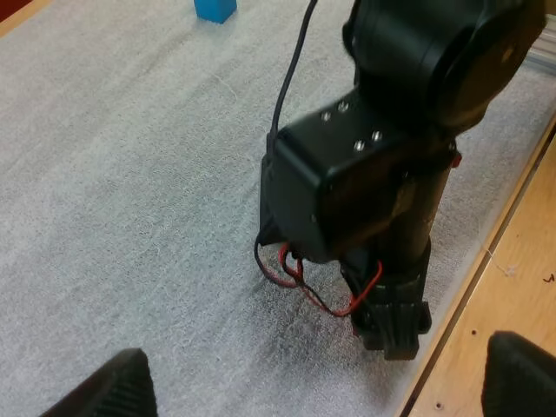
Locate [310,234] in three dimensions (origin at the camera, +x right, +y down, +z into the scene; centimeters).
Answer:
(1.1, 0.8, 26.5)

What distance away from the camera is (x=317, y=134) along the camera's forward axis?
0.834 feet

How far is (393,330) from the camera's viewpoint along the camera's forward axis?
1.120ft

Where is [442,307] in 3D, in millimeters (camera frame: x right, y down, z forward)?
(131, 76, 454)

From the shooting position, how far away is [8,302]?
1.595 feet

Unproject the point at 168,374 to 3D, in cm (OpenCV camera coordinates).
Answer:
(-9.9, 12.9, 43.7)

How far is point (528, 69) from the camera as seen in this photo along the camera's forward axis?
60.9 centimetres

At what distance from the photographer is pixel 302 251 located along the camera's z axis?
0.285 m

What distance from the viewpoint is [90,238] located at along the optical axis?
0.520 metres

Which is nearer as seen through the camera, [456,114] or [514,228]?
[456,114]

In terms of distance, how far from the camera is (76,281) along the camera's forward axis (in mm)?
494

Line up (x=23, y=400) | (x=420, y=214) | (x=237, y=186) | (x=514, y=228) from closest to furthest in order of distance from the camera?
1. (x=420, y=214)
2. (x=23, y=400)
3. (x=514, y=228)
4. (x=237, y=186)

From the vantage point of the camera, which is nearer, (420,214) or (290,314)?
(420,214)

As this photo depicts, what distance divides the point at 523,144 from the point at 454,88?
374 millimetres

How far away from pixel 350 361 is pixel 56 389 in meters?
0.242

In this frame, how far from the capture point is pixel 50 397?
1.423 ft

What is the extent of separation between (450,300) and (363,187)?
0.244 m

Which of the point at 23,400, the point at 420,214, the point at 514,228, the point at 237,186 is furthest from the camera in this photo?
the point at 237,186

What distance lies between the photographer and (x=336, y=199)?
0.816ft

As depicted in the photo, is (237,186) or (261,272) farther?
(237,186)

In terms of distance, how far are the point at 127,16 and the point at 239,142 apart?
0.962 ft

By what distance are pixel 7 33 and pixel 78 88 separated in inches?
6.97

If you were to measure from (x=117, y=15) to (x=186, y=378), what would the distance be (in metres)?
0.524
